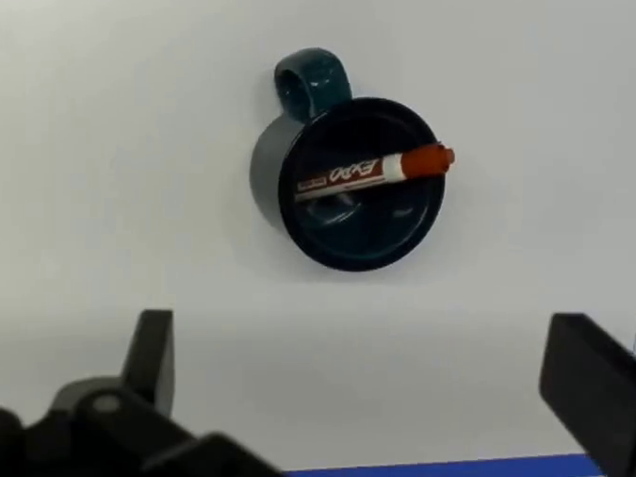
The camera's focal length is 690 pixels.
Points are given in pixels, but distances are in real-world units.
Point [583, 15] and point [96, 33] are 352mm apart.
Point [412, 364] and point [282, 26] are 274mm apart.
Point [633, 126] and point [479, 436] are 274mm apart.
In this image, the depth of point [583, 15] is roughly 542mm.
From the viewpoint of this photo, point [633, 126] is 576mm away.
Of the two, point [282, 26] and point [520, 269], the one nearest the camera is point [282, 26].
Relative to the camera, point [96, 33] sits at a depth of 426mm.
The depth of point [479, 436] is 593mm.
